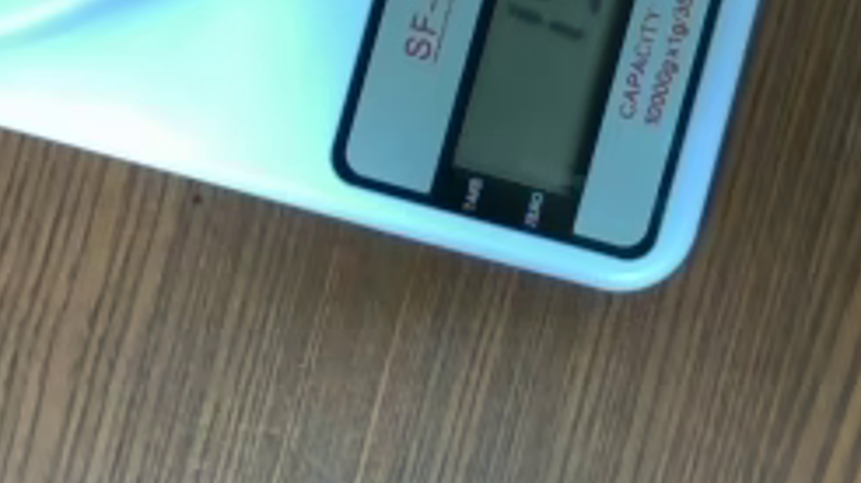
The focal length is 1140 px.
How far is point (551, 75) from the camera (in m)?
0.188
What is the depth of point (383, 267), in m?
0.207
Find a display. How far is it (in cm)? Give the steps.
Position in the image: (554, 19)
Edges: (492, 15), (614, 47)
Apparent span = sqrt((614 - 492)**2 + (47 - 15)**2) = 126 px
True span ~ 2.1 cm
Distance = focal length * true span / apparent span = 1140 * 2.1 / 126 = 19.0 cm
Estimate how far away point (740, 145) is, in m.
0.205
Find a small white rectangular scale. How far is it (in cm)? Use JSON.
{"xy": [435, 61], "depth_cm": 18.7}
